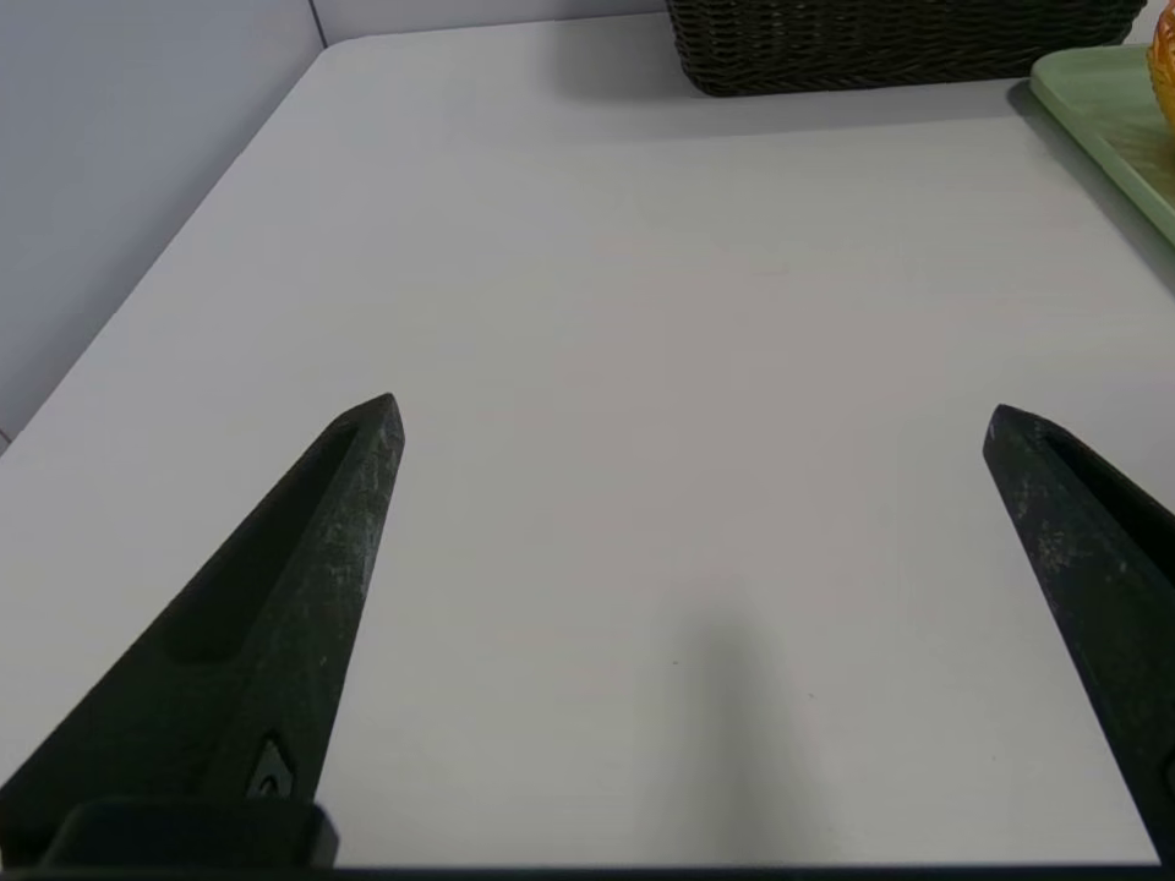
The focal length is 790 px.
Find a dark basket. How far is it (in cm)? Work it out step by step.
Location: (760, 47)
Edges: (677, 47), (1076, 47)
Size in pixels = 1076 - 677 = 399 px
True size: about 21.1 cm
Distance from the camera = focal length * true size / size in pixels = 790 * 21.1 / 399 = 41.8 cm
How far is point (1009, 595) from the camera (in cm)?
19.9
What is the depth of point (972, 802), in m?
0.16
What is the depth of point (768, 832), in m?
0.16
